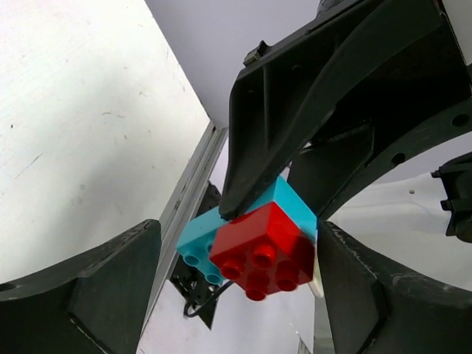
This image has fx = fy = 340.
A graduated filter darkens the photo progressively toward its top edge. Which of the small red plastic lego brick at 262,252 or the small teal brick at 279,193 gets darkened more?
A) the small red plastic lego brick
B) the small teal brick
-> B
Scanning the photo from top to bottom, which of the small teal brick at 279,193 or the small red plastic lego brick at 262,252 would you reach first?
A) the small red plastic lego brick
B) the small teal brick
-> B
